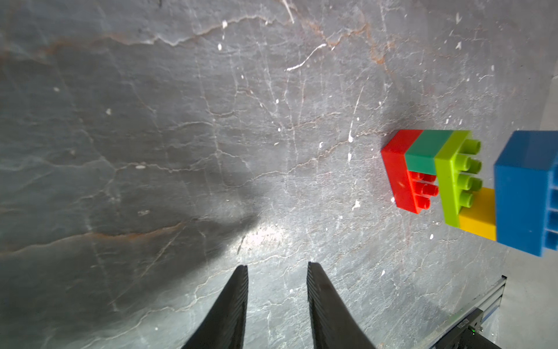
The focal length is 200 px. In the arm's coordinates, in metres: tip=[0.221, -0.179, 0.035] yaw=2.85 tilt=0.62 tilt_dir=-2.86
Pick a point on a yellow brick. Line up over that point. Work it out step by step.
Yellow brick: pixel (477, 218)
Going straight down, the gripper lands at: (255, 252)
Error right in the picture ≈ 0.140 m
Error up in the picture ≈ 0.012 m
Picture right, in the arm's axes = (cos(yaw), sin(yaw)) = (cos(2.85), sin(2.85)) = (-0.958, 0.287)
Picture up, in the arm's axes = (-sin(yaw), cos(yaw)) = (-0.287, -0.958)
Move = error right × picture right + error up × picture up = 0.140 × (-0.958, 0.287) + 0.012 × (-0.287, -0.958) = (-0.138, 0.029) m
Goal = tip + move = (0.221, -0.179) + (-0.138, 0.029) = (0.083, -0.150) m
Distance to move = √((-0.138)² + 0.029²) = 0.141 m
Lined up before moving (within 0.02 m)? 0.141 ≥ 0.02, so no
